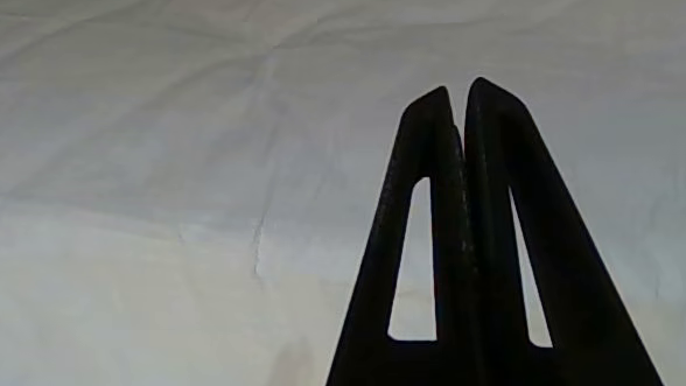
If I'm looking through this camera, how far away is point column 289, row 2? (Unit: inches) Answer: about 22.0 in
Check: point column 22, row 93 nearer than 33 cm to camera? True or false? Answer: false
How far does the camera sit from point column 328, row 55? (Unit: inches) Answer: about 20.3 in
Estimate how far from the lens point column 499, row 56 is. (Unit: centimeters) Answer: about 50.6 cm
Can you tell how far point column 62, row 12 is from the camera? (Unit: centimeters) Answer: about 56.1 cm
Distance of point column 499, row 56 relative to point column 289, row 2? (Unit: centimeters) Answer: about 16.2 cm
